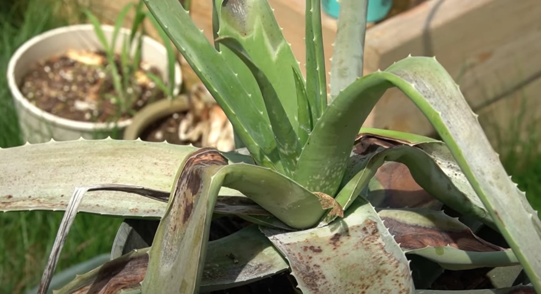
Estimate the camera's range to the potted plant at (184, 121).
1.4 m
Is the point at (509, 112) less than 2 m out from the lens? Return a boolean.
true
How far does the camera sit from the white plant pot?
1.5 m
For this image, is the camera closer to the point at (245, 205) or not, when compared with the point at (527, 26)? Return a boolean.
true
